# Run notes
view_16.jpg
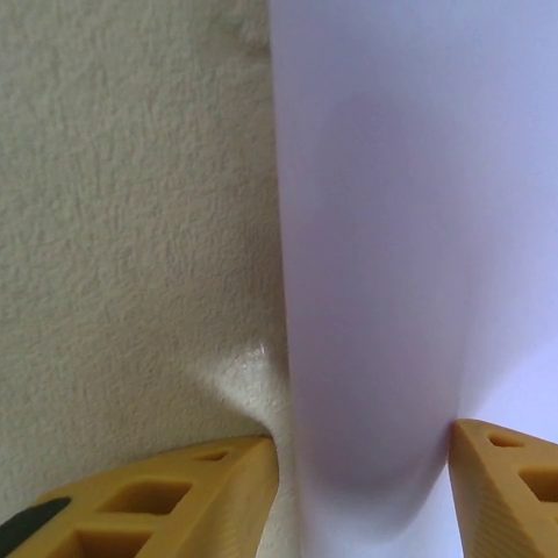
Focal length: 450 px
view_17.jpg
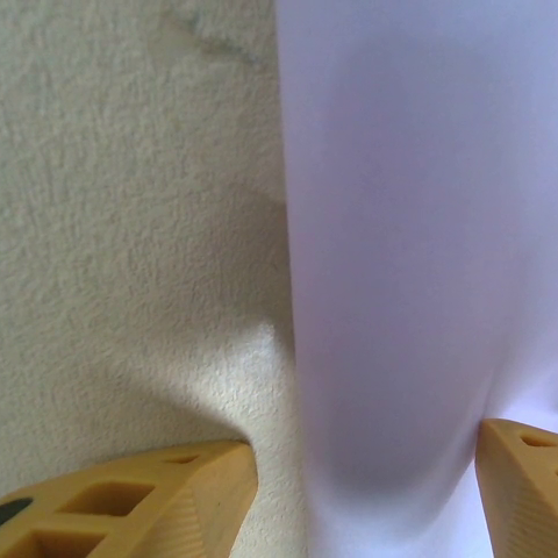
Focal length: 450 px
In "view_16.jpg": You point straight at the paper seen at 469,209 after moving 18mm right and 50mm up.
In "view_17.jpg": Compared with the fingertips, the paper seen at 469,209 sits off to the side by 17mm right.
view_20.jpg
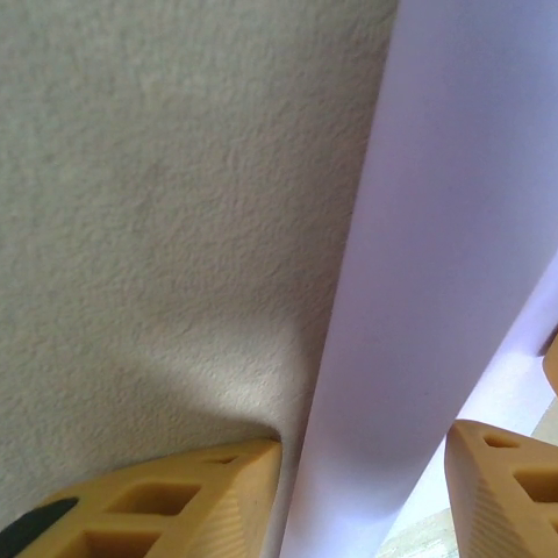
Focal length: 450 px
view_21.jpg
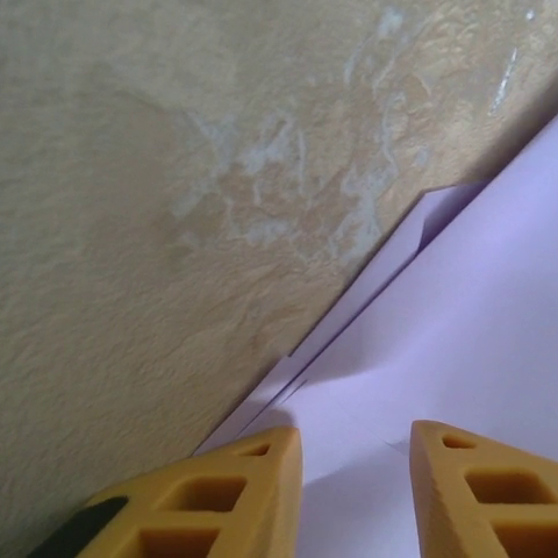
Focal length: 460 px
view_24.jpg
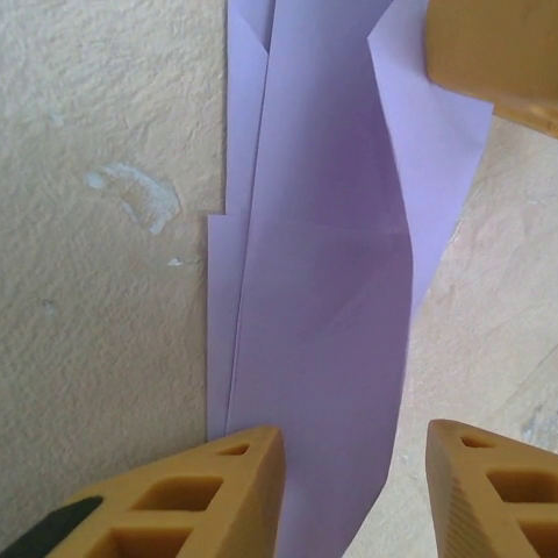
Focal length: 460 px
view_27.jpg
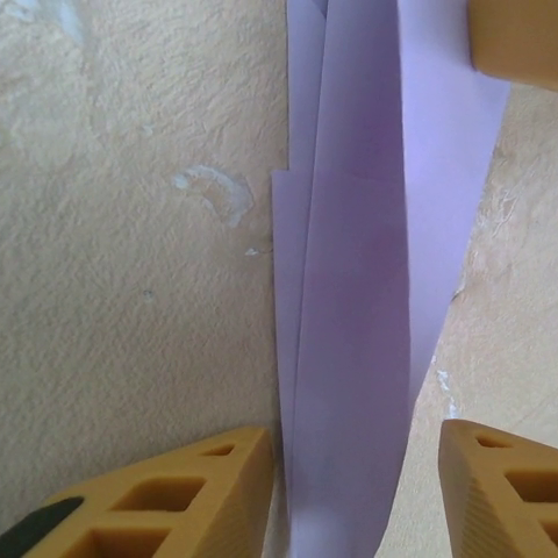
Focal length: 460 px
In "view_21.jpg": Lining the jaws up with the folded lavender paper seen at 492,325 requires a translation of 41mm right and 2mm up.
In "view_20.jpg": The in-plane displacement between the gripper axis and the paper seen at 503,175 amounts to 17mm right and 60mm up.
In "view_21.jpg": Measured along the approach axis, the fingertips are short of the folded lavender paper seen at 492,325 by 43mm.
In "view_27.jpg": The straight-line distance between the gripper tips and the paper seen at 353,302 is 29mm.
